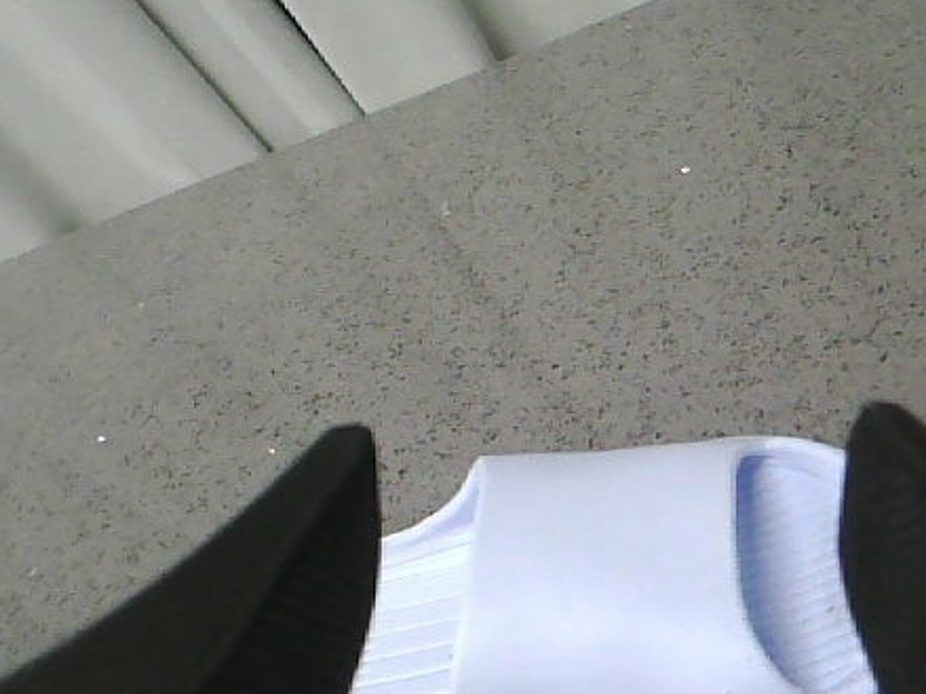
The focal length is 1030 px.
**Question:** Give me the fingertip distance to the slipper at [608, 589].
**Answer:** around 172 millimetres

